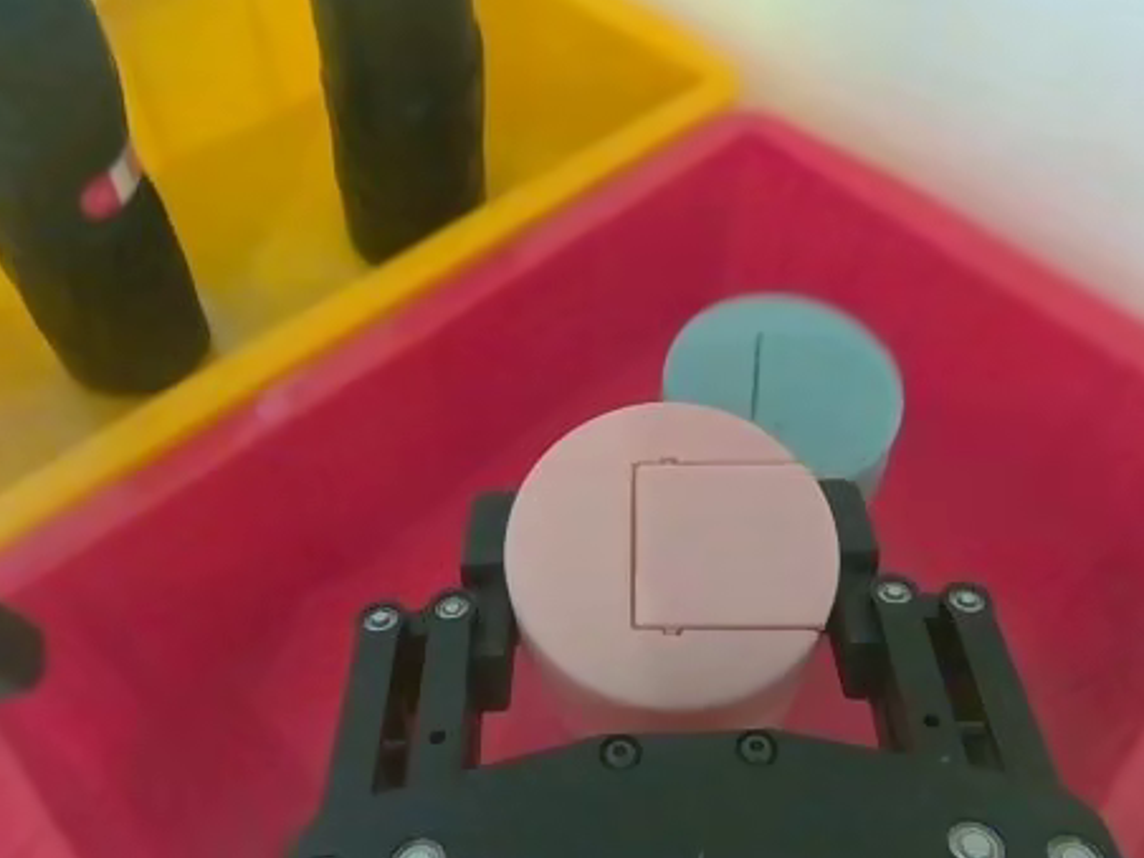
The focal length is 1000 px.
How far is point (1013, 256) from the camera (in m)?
0.250
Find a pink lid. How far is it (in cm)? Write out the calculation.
Location: (669, 547)
Endpoints: (507, 566), (836, 566)
Span in pixels = 836 - 507 = 329 px
True span ≈ 4.8 cm
Depth = focal length * true span / span in pixels = 1000 * 4.8 / 329 = 14.6 cm
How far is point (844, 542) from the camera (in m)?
0.150
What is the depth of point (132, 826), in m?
0.212
